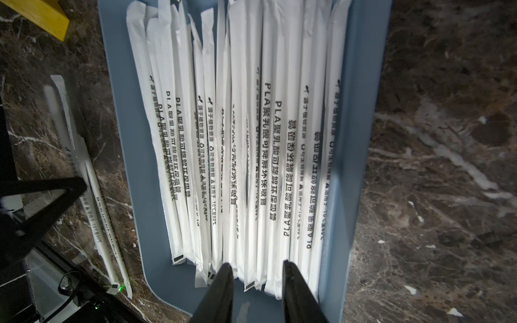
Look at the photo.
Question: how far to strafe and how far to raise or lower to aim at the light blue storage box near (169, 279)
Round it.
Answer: 10 centimetres left / 10 centimetres down.

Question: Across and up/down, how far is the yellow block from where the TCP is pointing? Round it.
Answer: 23 centimetres left / 14 centimetres up.

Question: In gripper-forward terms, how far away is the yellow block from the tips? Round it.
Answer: 18 centimetres.

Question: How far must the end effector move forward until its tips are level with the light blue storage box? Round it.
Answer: 6 centimetres.

